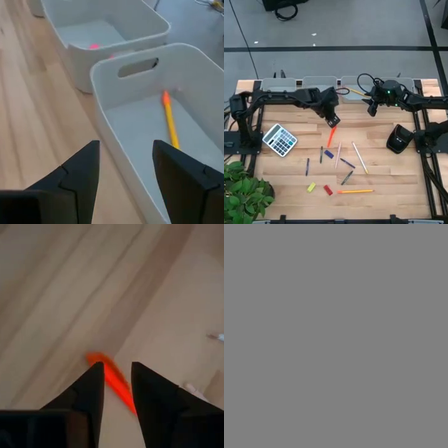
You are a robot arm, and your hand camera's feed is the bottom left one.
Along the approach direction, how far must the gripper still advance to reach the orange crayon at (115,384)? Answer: 0.063 metres
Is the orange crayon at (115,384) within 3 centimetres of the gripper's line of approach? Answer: No
